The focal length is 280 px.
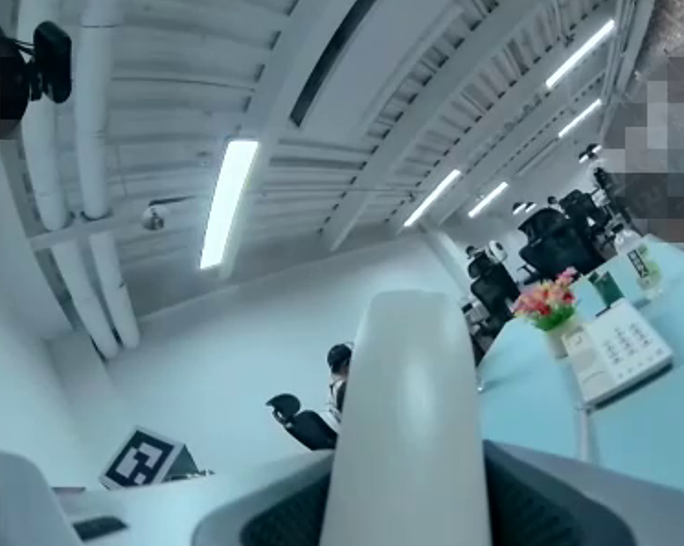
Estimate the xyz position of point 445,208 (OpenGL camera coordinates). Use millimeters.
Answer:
(1892, 1249, -4936)

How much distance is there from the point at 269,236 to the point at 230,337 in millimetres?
1395

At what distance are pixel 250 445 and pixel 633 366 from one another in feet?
8.917

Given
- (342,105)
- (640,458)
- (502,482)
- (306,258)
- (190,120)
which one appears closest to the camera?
(502,482)

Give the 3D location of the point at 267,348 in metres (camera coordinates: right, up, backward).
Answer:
(-0.801, -0.773, -2.916)

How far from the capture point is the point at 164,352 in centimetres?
251.5

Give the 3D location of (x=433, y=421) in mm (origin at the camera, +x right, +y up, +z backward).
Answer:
(26, -45, -74)

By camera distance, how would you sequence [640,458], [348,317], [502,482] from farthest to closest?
[348,317] > [640,458] > [502,482]

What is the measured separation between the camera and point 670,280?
0.362 m

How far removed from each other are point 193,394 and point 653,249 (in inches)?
126.32

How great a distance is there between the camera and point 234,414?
7.778ft

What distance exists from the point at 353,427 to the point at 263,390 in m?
2.857

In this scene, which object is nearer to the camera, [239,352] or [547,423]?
[547,423]

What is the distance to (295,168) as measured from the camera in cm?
290.9

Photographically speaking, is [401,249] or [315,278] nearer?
[315,278]

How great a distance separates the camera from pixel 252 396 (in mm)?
2539

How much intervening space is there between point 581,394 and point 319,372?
109.93 inches

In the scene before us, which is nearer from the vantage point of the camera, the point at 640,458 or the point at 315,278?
the point at 640,458

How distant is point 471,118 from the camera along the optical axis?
3.607 m

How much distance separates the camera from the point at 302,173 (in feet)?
10.020

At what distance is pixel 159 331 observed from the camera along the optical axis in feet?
8.564

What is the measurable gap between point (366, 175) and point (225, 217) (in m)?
2.034

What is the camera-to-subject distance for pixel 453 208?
4.850 m
